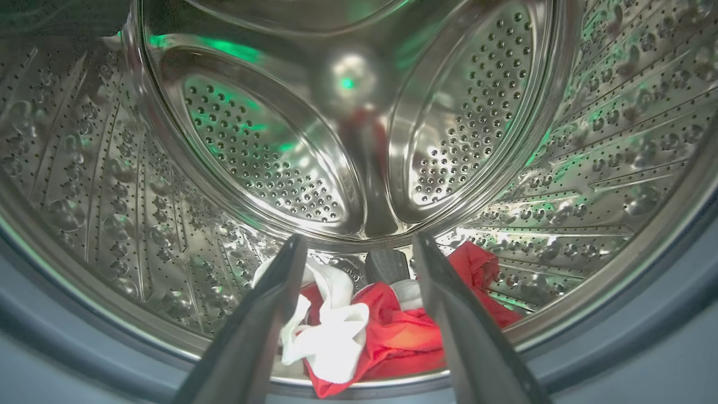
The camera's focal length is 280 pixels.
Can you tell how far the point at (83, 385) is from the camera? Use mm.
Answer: roughly 147 millimetres
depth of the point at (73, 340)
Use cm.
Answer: roughly 15.6 centimetres
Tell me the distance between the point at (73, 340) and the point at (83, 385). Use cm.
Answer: roughly 2.8 centimetres
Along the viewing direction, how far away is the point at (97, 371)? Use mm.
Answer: roughly 157 millimetres
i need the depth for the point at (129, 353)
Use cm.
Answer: roughly 17.2 centimetres
